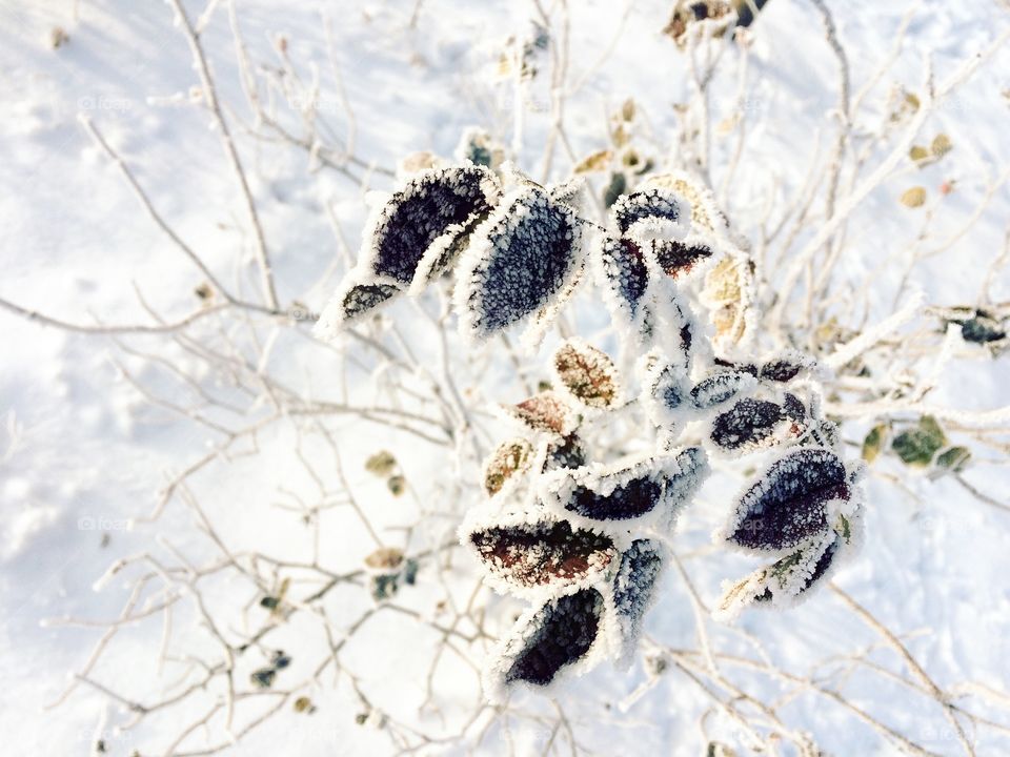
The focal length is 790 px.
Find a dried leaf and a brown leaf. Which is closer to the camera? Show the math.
Dried leaf: at (542, 554), depth ≈ 14.0 cm
Brown leaf: at (587, 373), depth ≈ 18.1 cm
Compare the depths: 14.0 < 18.1
Closer: dried leaf
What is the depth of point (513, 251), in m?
0.121
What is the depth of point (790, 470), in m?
0.147
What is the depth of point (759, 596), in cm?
14.8
